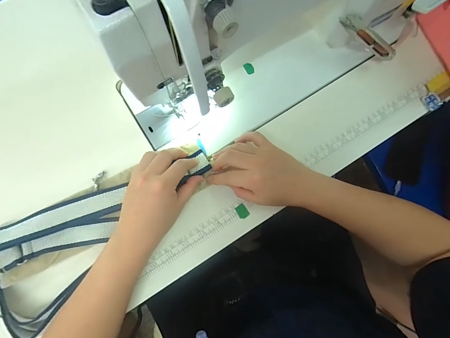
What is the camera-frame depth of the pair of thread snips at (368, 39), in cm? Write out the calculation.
Edges: (344, 15), (391, 59)
Real size across the line of sight ≈ 9.2 cm
Size in pixels = √((391 - 344)² + (59 - 15)²) = 64 px
Focal length ≈ 230 px
Depth = focal length · real size / size in pixels = 230 · 9.2 / 64 = 33.1 cm
